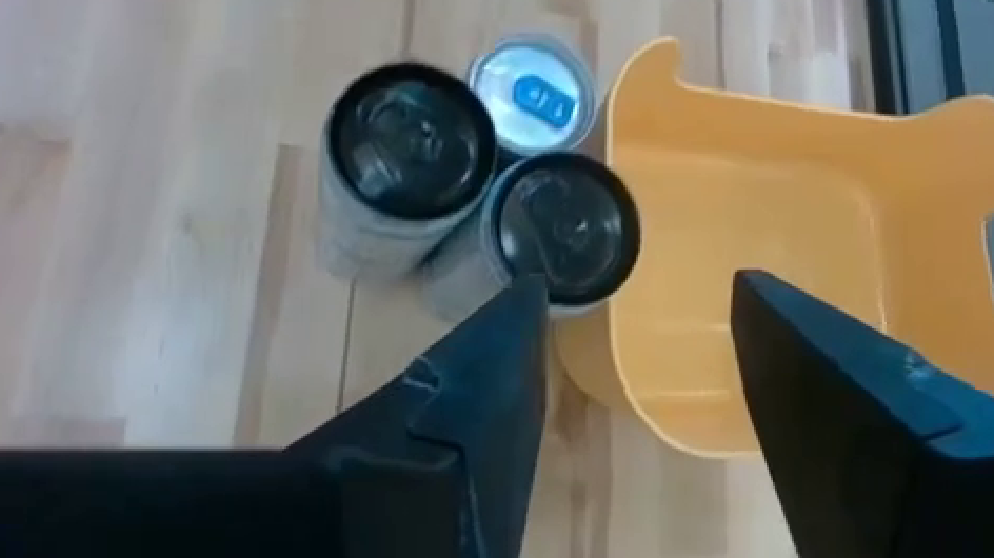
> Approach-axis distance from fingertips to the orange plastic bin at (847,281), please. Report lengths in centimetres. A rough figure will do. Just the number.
31
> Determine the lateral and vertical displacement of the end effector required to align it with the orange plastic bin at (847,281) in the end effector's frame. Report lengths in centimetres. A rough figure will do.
right by 16 / down by 16
